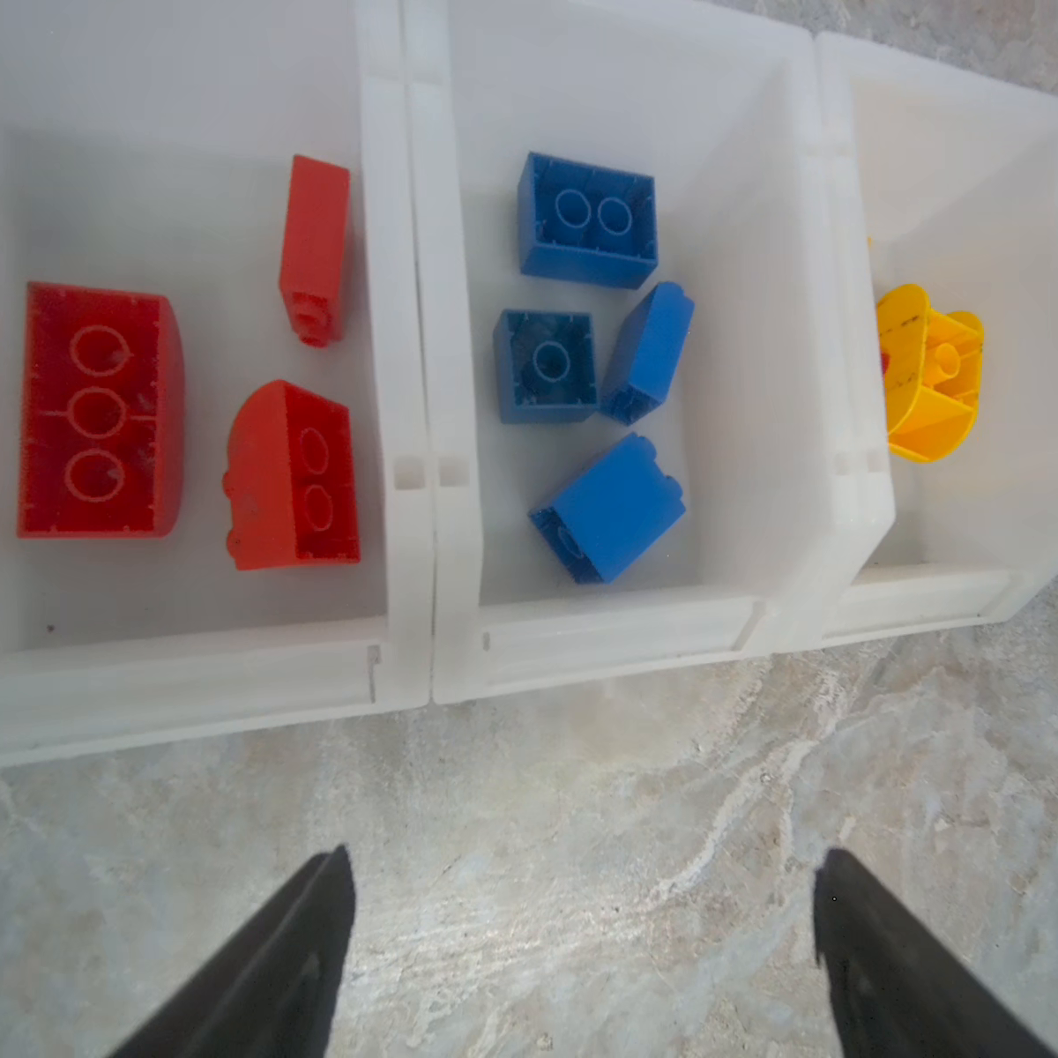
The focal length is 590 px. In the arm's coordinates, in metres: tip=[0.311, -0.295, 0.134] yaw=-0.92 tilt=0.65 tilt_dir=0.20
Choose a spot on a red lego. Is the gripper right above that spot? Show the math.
Red lego: pixel (105, 358)
Where the gripper would land: (466, 736)
Error right in the picture: about -0.104 m
Error up in the picture: about 0.107 m
Picture right, in the arm's axes = (cos(yaw), sin(yaw)) = (cos(-0.92), sin(-0.92)) = (0.606, -0.796)
Picture up, in the arm's axes = (-sin(yaw), cos(yaw)) = (0.796, 0.606)
Move = error right * picture right + error up * picture up = -0.104 * (0.606, -0.796) + 0.107 * (0.796, 0.606) = (0.022, 0.148) m
Goal = tip + move = (0.311, -0.295) + (0.022, 0.148) = (0.333, -0.147) m
Length of the move = sqrt(0.022^2 + 0.148^2) = 0.150 m
Lined up (within 0.02 m)? 0.150 >= 0.02, so no
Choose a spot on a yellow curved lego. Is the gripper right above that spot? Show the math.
Yellow curved lego: pixel (934, 346)
Where the gripper would land: (466, 736)
Error right in the picture: about 0.179 m
Error up in the picture: about 0.141 m
Picture right, in the arm's axes = (cos(yaw), sin(yaw)) = (cos(-0.92), sin(-0.92)) = (0.606, -0.796)
Picture up, in the arm's axes = (-sin(yaw), cos(yaw)) = (0.796, 0.606)
Move = error right * picture right + error up * picture up = 0.179 * (0.606, -0.796) + 0.141 * (0.796, 0.606) = (0.221, -0.057) m
Goal = tip + move = (0.311, -0.295) + (0.221, -0.057) = (0.532, -0.352) m
Length of the move = sqrt(0.221^2 + (-0.057)^2) = 0.228 m
Lined up (within 0.02 m)? 0.228 >= 0.02, so no
